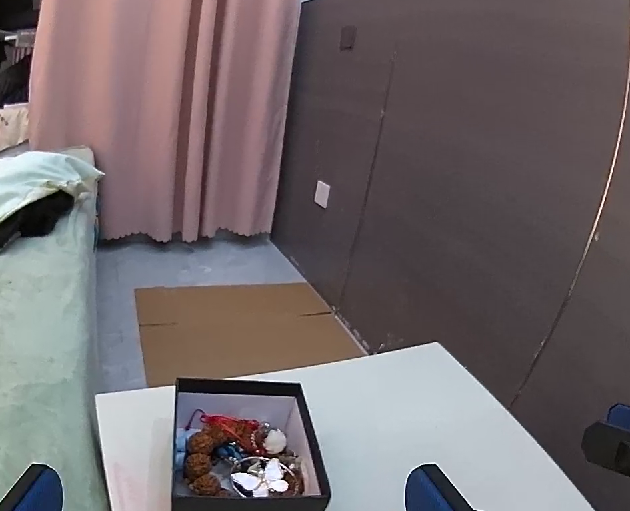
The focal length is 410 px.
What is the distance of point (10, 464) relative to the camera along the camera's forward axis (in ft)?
0.727

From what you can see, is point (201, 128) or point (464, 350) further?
point (201, 128)

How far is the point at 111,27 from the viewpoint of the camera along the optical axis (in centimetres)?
119.9

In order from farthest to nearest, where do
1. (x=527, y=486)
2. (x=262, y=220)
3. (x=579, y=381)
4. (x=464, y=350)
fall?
1. (x=262, y=220)
2. (x=464, y=350)
3. (x=579, y=381)
4. (x=527, y=486)

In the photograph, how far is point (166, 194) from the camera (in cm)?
154.8

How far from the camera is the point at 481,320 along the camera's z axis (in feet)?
2.860

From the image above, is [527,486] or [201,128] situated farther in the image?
[201,128]

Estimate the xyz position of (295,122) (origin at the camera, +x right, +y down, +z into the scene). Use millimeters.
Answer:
(-65, -571, 1700)

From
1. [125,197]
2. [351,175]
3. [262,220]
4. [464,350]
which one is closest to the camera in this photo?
[464,350]

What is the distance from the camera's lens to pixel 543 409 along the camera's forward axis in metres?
0.693

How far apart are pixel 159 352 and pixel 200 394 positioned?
83.0cm

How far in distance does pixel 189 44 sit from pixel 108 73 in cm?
31.8

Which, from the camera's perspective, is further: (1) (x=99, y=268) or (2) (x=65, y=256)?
(1) (x=99, y=268)

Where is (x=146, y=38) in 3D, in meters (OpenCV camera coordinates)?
(-0.570, -0.860, 1.315)

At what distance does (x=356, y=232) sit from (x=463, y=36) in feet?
2.325

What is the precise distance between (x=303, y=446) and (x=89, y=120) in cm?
151.0

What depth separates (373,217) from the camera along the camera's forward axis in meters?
1.247

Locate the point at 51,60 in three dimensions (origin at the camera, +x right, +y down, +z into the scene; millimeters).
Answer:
(-899, -796, 1176)

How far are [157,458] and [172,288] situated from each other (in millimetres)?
1175

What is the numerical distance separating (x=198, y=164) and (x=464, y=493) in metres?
1.491

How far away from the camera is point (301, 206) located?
1.665 metres

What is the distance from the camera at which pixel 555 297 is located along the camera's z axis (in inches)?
27.72

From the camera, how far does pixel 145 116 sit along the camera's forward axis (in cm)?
142.8
